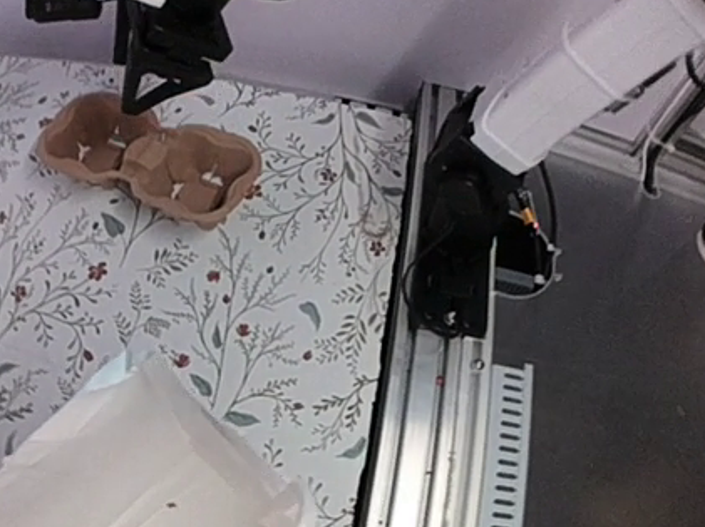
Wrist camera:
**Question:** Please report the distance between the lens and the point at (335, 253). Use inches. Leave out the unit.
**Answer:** 20.2

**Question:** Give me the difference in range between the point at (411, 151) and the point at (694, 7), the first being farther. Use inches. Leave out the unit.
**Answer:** 14.0

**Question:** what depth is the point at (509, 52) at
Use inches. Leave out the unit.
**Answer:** 23.5

